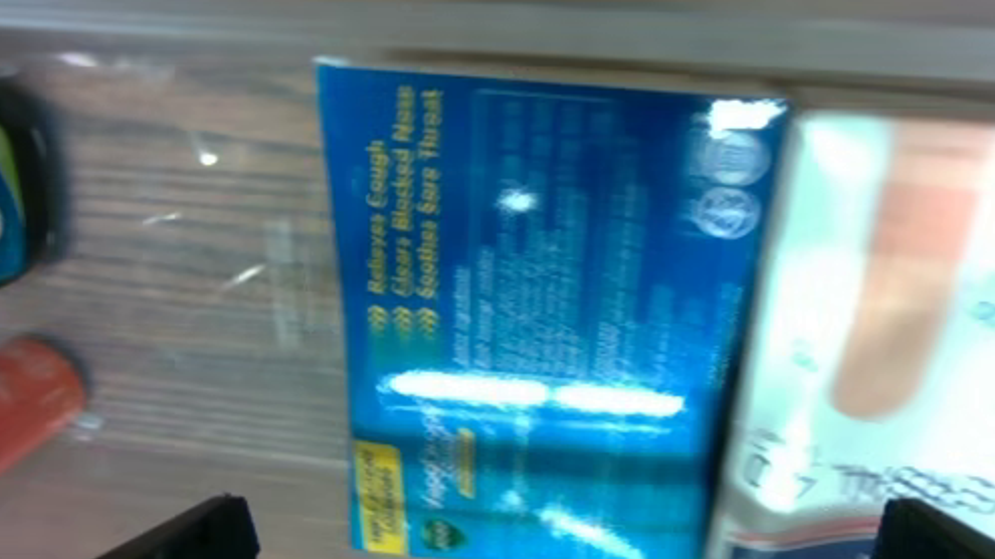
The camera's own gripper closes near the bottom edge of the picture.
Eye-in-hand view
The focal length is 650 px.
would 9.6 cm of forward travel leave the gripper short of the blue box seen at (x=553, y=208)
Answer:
no
